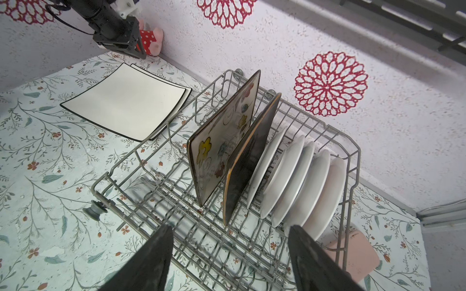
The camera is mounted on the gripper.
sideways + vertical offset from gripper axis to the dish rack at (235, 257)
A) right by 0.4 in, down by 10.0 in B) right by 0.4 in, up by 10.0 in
A
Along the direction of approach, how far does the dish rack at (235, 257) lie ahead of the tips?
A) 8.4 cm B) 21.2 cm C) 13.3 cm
C
